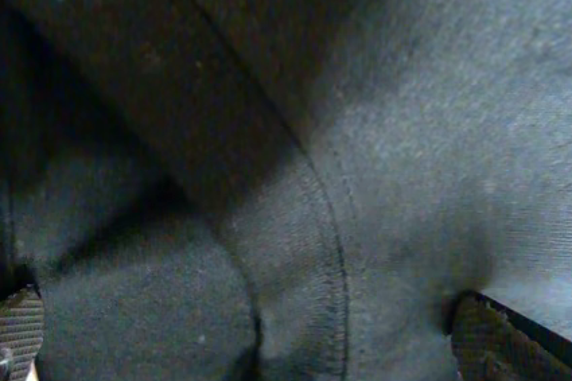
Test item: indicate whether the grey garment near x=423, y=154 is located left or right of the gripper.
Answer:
right
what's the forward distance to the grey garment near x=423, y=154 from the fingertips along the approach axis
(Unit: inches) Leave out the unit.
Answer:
0.2
